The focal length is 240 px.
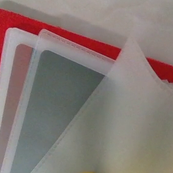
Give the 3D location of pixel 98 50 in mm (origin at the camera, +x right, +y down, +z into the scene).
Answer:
(5, -13, 90)

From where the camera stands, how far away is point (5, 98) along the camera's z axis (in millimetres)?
105

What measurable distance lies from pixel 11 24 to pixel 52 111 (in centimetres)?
3.8

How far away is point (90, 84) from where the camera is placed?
90 mm

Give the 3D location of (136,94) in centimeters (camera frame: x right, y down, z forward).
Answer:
(1.7, 0.3, 8.0)

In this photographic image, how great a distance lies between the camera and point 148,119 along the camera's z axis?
0.252ft

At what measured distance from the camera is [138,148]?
0.08 meters

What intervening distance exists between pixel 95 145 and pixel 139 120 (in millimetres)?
21

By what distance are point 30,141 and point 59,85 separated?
2.9 centimetres

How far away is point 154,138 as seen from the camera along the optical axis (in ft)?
0.25

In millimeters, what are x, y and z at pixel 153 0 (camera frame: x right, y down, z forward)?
(23, -30, 82)

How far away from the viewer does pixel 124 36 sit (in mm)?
88

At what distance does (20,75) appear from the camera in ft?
0.33

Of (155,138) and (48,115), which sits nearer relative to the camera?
(155,138)

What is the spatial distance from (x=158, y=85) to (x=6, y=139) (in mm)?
70

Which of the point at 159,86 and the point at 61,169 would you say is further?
the point at 61,169

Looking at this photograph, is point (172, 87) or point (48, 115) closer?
point (172, 87)

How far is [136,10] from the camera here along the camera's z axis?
85 mm

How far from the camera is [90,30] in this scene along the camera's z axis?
3.65 inches

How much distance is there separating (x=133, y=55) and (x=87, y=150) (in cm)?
4.0
